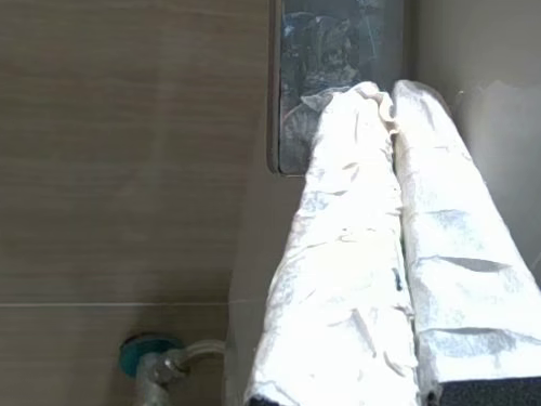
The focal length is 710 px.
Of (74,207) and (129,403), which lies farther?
(129,403)

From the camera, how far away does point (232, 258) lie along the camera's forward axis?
0.529m

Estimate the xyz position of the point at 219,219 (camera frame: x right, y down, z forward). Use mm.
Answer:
(-35, 10, 497)

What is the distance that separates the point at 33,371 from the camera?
1.991 feet

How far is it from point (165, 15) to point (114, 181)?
12.8cm

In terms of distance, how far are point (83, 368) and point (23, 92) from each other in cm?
29.2

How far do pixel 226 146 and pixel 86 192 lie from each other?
96mm

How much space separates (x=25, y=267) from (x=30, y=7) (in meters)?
0.213

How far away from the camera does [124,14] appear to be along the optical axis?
0.370m

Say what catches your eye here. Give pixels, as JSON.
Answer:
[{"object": "water valve", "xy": [154, 389]}]

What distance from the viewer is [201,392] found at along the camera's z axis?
0.650 meters

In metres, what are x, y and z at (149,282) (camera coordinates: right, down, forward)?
(-0.088, 0.057, 0.538)

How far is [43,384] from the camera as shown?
62.2 cm

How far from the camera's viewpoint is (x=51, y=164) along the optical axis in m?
0.442

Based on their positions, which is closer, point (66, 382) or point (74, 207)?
point (74, 207)

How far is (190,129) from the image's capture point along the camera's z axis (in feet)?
1.424

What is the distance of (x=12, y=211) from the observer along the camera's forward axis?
1.539 ft
